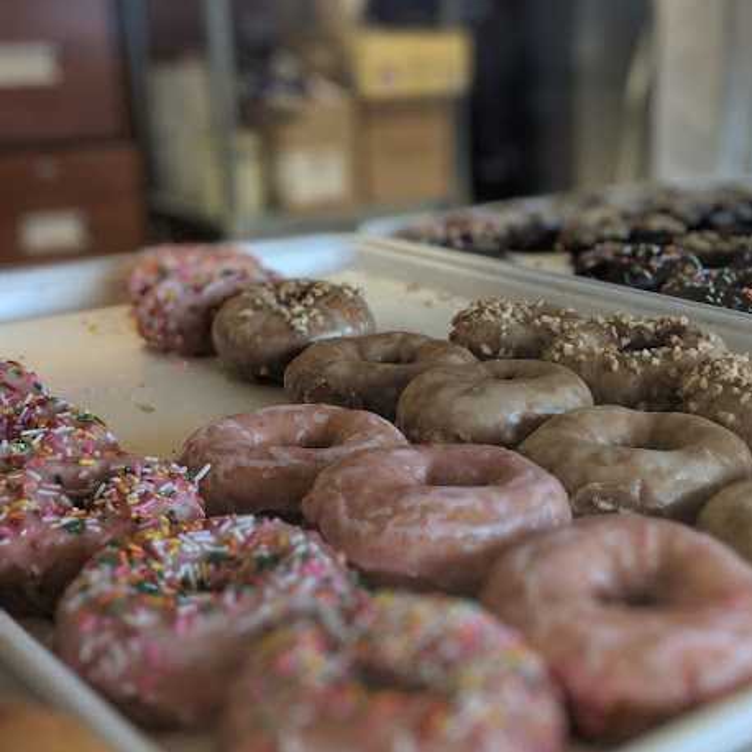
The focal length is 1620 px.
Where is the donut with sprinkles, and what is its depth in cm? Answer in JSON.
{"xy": [189, 611], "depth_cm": 50.0}
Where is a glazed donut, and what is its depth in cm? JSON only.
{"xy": [641, 618], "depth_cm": 48.4}
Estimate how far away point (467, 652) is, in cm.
45.6
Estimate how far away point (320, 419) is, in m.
0.67
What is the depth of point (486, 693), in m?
0.45
